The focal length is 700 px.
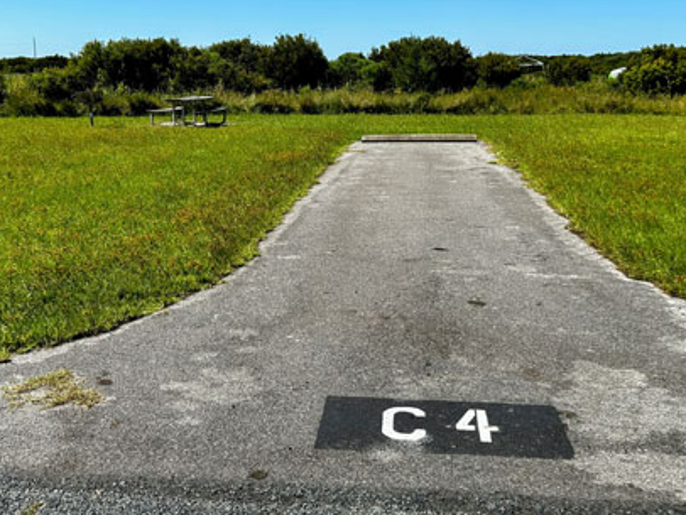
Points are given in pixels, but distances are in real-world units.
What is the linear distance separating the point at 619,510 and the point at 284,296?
347 centimetres

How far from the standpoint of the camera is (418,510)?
285cm

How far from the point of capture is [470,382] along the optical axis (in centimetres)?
410

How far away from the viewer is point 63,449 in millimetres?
3387

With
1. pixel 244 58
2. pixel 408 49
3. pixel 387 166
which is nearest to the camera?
pixel 387 166

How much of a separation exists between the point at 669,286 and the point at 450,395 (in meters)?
2.95

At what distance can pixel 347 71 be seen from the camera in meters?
58.7

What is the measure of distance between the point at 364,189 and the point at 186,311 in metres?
6.21

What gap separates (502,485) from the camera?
119 inches

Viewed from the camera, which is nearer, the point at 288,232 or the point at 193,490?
the point at 193,490

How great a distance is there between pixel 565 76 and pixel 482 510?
1978 inches

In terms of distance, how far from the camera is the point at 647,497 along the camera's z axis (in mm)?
2913

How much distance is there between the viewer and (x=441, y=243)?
24.8 feet

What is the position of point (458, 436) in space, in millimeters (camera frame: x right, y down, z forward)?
(577, 889, 3467)

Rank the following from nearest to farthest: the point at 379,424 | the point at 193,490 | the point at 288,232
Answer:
the point at 193,490 → the point at 379,424 → the point at 288,232

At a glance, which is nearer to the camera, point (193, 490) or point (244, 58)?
point (193, 490)

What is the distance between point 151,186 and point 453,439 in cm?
901

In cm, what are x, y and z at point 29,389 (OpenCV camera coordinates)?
(-182, 76, 409)

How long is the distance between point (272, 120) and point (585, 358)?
23.2 metres

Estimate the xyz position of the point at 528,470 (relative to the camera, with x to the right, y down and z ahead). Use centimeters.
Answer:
(84, 96, 315)

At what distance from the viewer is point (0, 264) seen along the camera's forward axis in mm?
6795

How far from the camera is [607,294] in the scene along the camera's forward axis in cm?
575

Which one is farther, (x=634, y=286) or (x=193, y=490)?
(x=634, y=286)
